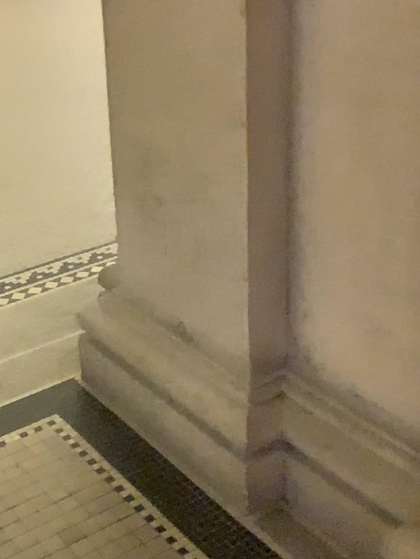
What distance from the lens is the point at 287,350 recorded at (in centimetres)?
210

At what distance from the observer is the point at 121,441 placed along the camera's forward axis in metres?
2.34

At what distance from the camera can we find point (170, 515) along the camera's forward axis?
6.80ft

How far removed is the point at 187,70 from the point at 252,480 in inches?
35.4

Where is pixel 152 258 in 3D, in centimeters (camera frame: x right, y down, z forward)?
(-14, -5, 227)

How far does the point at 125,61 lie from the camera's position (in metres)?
2.08

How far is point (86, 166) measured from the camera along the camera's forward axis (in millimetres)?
4156

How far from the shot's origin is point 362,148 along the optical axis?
1726mm

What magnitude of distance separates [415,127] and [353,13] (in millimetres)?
234

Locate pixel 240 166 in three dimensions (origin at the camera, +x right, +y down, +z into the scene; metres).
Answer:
(0.06, -0.23, 1.88)

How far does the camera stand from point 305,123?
1.84 meters

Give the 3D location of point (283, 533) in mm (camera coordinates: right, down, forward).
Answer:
(152, 534, 2038)

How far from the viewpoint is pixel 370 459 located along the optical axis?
6.19 ft

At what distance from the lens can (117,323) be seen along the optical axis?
240cm
